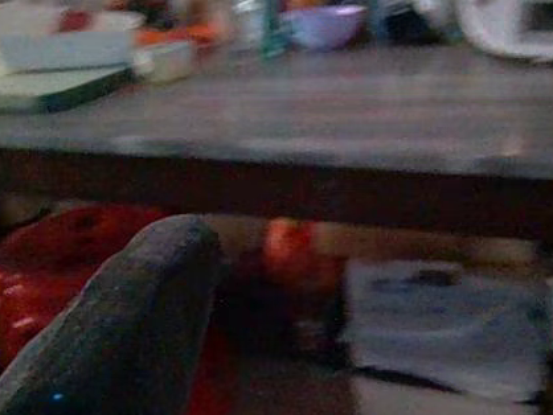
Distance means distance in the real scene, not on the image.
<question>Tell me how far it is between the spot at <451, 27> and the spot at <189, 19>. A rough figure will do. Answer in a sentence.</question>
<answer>The direct distance between the spot at <451, 27> and the spot at <189, 19> works out to 52 cm.</answer>
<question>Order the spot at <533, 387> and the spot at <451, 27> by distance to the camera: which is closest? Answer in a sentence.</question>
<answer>Looking at the spot at <533, 387> and the spot at <451, 27>, the camera sits closer to the spot at <533, 387>.</answer>
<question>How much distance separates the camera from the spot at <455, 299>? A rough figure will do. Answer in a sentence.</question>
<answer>Measured from the camera, the spot at <455, 299> is 97 cm away.</answer>
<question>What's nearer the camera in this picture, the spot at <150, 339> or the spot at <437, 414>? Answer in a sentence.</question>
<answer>Between the spot at <150, 339> and the spot at <437, 414>, the one that comes first in depth is the spot at <150, 339>.</answer>
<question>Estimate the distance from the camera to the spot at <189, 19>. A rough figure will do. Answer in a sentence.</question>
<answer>The picture puts the spot at <189, 19> at a depth of 112 cm.</answer>
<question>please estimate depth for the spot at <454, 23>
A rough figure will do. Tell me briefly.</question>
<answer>The spot at <454, 23> sits 97 cm from the camera.</answer>
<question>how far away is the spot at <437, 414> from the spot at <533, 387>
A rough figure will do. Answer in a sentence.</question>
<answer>A straight line from the spot at <533, 387> to the spot at <437, 414> would be 17 cm long.</answer>
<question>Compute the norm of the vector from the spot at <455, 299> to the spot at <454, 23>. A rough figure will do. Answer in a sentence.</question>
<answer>The spot at <454, 23> lies at a distance from the spot at <455, 299> of about 52 cm.</answer>
